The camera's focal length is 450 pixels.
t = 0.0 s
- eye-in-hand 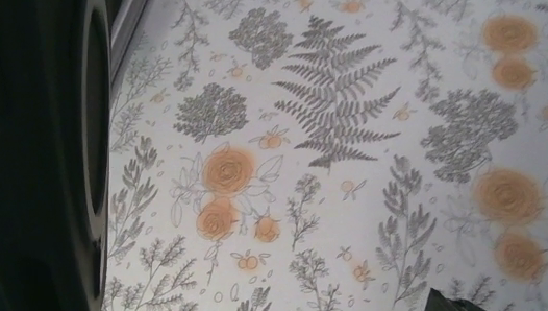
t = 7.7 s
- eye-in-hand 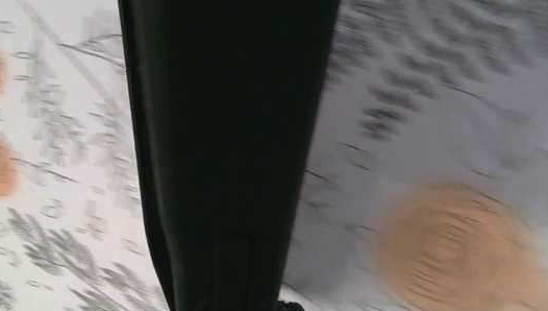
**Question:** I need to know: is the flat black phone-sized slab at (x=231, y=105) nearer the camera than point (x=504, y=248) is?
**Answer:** yes

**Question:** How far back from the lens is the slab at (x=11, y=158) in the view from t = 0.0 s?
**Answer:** approximately 0.057 meters

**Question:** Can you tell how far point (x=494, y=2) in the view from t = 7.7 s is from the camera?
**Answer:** approximately 0.104 meters

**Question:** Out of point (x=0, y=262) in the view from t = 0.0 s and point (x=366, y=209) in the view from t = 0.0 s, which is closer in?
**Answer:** point (x=0, y=262) in the view from t = 0.0 s

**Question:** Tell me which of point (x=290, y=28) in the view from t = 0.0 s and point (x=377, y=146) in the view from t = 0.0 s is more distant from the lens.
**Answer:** point (x=290, y=28) in the view from t = 0.0 s

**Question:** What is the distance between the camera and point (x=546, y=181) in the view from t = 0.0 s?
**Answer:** approximately 0.309 meters

